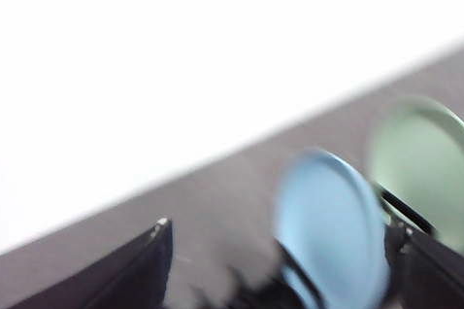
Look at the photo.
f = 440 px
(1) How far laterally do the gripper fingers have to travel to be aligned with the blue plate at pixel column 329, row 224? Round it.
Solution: 6 centimeters to the right to line up with the blue plate.
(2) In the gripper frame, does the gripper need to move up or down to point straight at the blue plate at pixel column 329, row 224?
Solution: In the gripper's frame, pointing straight at the blue plate at pixel column 329, row 224 requires the gripper to move down.
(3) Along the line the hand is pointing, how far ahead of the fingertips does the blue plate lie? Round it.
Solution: The blue plate: 37 centimeters.
